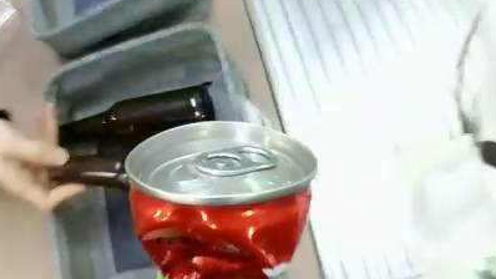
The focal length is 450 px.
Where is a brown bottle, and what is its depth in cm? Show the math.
Pixel: (140, 116)
Edges: (131, 98), (138, 135)
Apparent size = sqrt((138 - 131)^2 + (135 - 98)^2) = 38 px
True size ≈ 4.4 cm
Depth = focal length * true size / apparent size = 450 * 4.4 / 38 = 52.1 cm
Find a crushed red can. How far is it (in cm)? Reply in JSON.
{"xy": [219, 189], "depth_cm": 11.5}
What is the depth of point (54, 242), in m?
0.46
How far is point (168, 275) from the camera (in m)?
0.12
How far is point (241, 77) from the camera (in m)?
0.51
